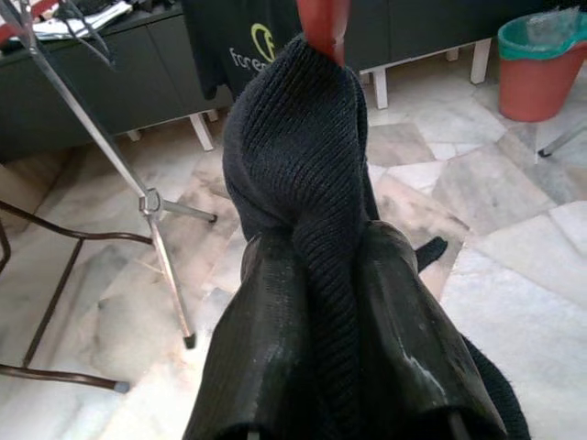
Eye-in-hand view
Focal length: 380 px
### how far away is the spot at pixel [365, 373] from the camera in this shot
~63mm

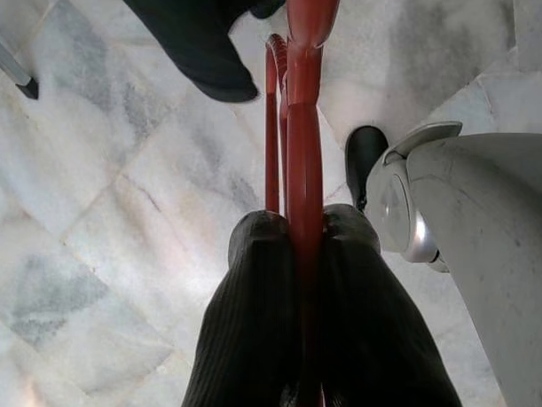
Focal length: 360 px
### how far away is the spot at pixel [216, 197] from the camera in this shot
~636mm

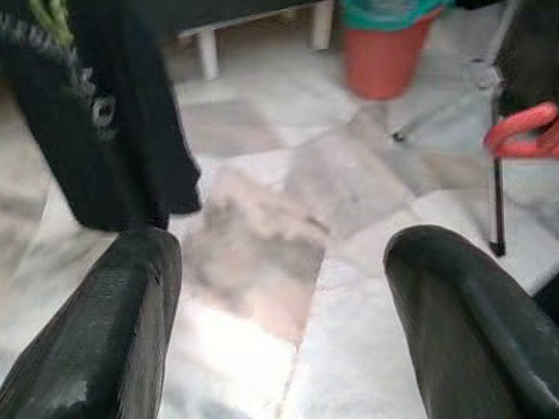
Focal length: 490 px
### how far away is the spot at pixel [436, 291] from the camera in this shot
~81mm

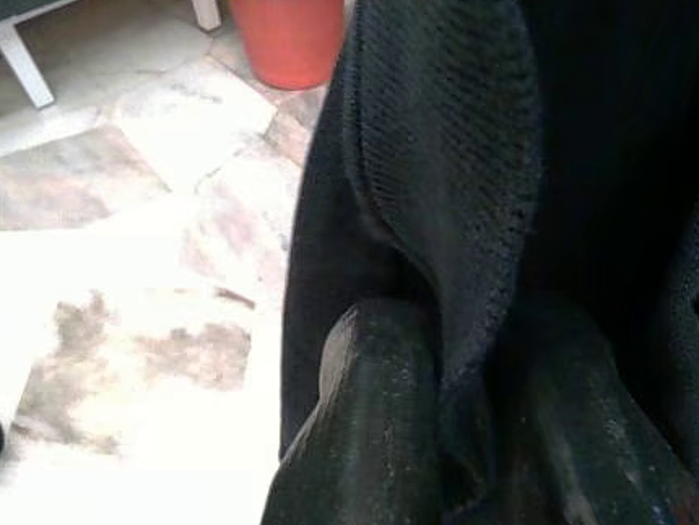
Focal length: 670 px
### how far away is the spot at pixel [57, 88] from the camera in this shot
~1368mm

